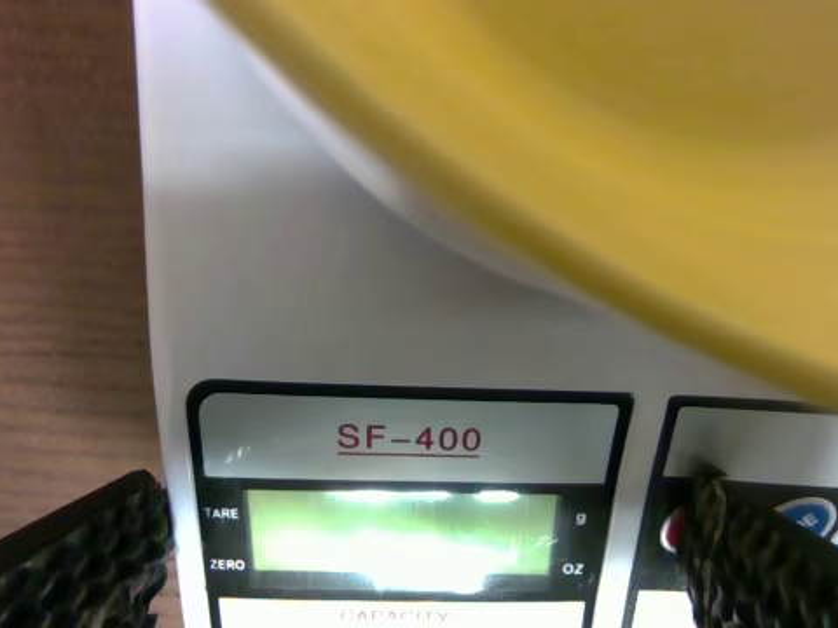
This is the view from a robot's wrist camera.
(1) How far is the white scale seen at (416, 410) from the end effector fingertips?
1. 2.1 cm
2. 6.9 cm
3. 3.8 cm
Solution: 1
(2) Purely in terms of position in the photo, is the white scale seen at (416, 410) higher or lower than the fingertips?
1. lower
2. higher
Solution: 2
